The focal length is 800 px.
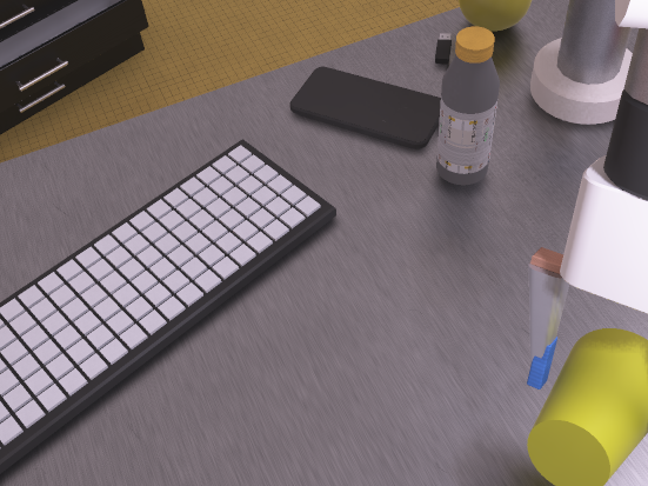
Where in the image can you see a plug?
[443,48]

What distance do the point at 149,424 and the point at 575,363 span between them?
1.031 feet

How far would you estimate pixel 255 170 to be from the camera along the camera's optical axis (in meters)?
0.746

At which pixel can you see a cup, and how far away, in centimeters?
[599, 408], 44.6 centimeters

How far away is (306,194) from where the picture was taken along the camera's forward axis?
0.725 m

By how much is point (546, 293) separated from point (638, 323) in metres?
0.217

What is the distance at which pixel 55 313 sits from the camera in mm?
655

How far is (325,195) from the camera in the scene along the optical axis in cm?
74.1

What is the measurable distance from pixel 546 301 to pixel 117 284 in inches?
14.41

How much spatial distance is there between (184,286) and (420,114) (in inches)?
11.52

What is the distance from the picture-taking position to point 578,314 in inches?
25.36

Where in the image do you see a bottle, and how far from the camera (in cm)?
[468, 108], 66.8 cm

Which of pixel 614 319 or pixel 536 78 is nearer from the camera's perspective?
pixel 614 319

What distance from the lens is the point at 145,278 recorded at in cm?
67.2

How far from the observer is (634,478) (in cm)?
55.8

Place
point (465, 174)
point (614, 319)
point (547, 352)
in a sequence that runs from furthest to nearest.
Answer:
1. point (465, 174)
2. point (614, 319)
3. point (547, 352)

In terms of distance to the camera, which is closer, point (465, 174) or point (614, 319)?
point (614, 319)

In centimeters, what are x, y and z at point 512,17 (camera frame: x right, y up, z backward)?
(19.6, 23.5, -84.0)

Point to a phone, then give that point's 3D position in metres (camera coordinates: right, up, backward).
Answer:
[368,106], at (0.044, 0.136, -0.802)

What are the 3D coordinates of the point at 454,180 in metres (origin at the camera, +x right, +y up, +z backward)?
(0.119, 0.057, -0.737)

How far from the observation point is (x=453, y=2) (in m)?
2.440
